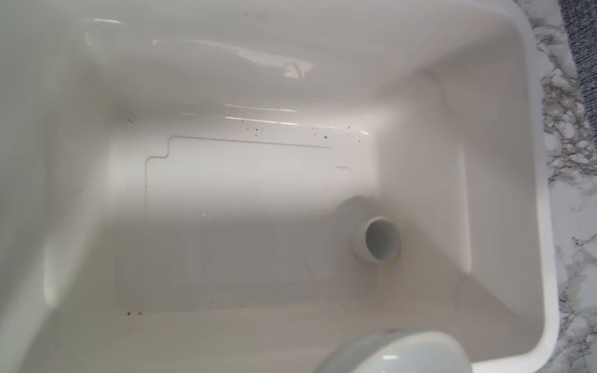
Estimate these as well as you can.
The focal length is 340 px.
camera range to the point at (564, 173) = 50.4 cm.
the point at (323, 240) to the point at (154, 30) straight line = 23.1 cm.
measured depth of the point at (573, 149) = 51.8 cm.
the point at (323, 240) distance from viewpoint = 36.1 cm.
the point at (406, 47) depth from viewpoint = 28.0 cm.
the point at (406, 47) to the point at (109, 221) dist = 28.3 cm.
